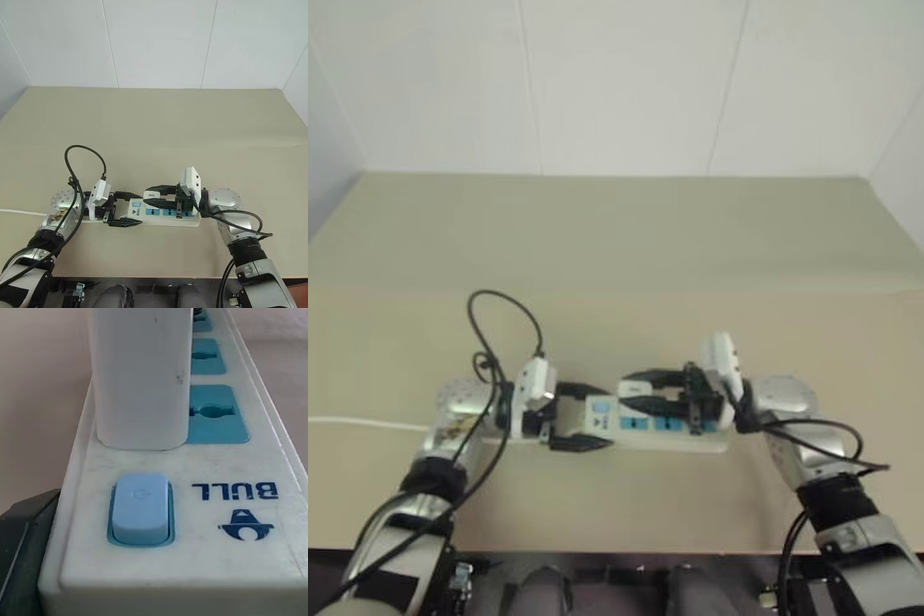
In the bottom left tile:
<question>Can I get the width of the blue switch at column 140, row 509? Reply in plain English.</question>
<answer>The blue switch at column 140, row 509 measures 0.012 meters across.</answer>
